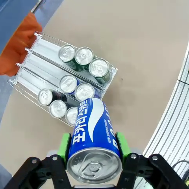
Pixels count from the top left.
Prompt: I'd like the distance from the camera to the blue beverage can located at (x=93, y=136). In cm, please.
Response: 12 centimeters.

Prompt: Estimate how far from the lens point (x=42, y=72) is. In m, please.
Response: 0.54 meters.

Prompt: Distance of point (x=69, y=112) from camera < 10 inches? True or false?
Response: False.

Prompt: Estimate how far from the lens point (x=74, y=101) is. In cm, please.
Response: 50 centimeters.

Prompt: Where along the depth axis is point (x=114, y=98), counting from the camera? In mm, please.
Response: 491 millimeters.

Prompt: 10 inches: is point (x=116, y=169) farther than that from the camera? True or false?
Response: False.

